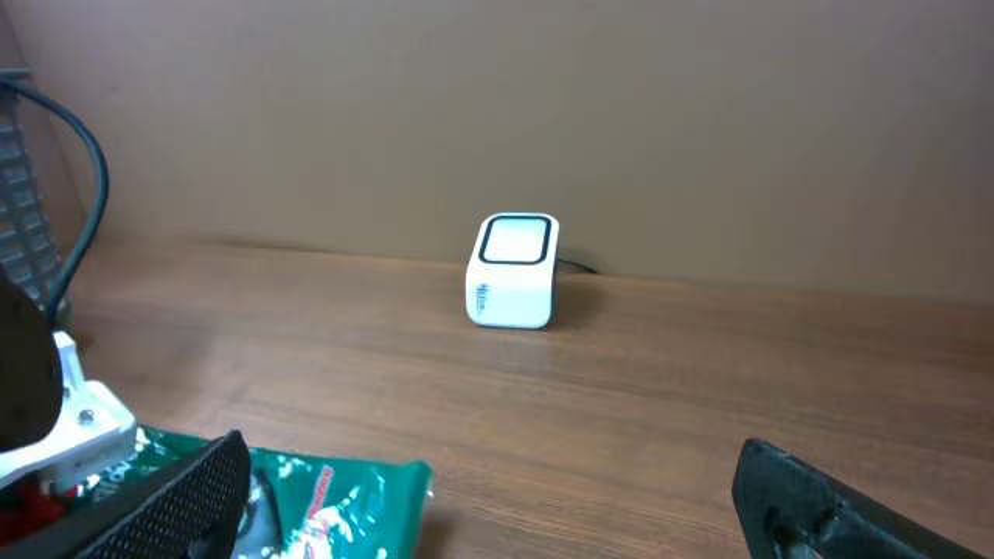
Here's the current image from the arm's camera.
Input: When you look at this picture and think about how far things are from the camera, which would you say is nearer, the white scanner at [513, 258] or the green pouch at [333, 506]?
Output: green pouch
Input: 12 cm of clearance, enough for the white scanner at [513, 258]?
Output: yep
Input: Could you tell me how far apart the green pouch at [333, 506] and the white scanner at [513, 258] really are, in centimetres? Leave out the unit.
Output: 30.5
